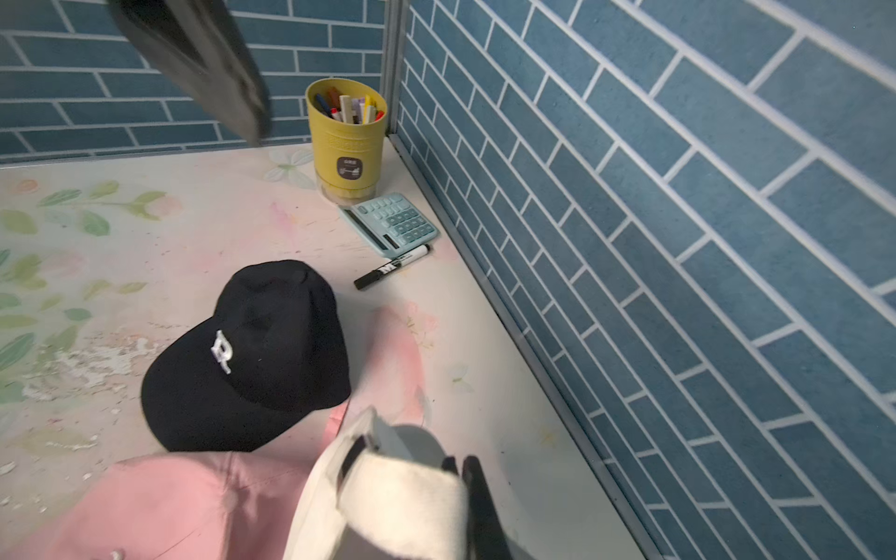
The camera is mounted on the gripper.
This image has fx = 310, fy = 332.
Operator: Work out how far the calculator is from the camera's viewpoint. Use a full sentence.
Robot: Looking through the camera, the calculator is about 566 millimetres away.
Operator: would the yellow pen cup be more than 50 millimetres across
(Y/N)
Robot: Y
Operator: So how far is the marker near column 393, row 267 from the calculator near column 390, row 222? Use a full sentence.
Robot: The marker and the calculator sit about 85 millimetres from each other.
